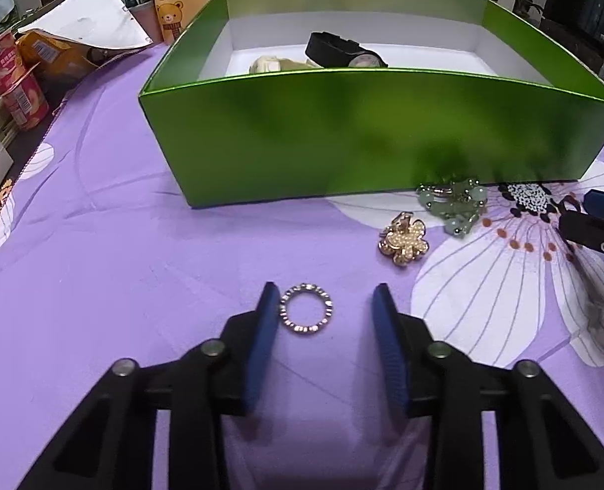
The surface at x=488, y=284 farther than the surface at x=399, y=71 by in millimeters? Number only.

33

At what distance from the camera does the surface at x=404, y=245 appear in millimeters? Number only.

129

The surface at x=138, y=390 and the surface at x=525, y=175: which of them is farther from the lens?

surface at x=525, y=175

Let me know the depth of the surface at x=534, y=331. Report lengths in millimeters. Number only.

112

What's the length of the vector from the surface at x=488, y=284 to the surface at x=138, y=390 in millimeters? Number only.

148

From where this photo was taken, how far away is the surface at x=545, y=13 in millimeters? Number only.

1436

